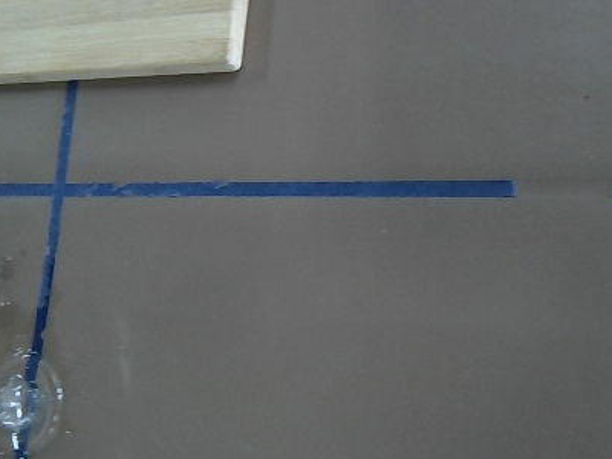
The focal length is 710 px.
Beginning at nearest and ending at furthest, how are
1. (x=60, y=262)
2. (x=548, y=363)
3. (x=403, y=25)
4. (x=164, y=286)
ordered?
(x=548, y=363) → (x=403, y=25) → (x=164, y=286) → (x=60, y=262)

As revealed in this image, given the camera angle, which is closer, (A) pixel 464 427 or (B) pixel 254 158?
(A) pixel 464 427

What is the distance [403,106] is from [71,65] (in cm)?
25.0

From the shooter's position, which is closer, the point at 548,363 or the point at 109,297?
the point at 548,363

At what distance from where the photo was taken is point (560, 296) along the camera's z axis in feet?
1.241

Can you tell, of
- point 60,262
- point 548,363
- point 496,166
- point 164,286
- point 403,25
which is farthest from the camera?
point 60,262

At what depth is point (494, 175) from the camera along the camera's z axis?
403 millimetres

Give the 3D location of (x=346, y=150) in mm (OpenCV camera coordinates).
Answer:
(26, -49, 442)

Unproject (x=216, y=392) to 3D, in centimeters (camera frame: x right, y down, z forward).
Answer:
(-5.6, 10.2, 44.9)

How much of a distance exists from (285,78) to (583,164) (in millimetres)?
198

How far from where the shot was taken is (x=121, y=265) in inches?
19.42

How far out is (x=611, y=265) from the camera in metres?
0.371

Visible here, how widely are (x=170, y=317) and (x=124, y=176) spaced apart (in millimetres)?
108

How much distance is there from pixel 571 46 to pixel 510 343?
17.3 centimetres

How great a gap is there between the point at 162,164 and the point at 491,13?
0.785 feet

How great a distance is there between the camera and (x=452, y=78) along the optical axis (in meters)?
0.423

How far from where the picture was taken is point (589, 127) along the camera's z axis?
387 millimetres

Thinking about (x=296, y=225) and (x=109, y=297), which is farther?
(x=109, y=297)

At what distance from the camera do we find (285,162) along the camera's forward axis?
0.458 meters

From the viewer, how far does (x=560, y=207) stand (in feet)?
1.266

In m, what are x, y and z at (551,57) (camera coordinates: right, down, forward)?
(0.142, -0.099, 0.401)

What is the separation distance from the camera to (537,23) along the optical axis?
408mm

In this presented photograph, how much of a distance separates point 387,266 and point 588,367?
0.405ft
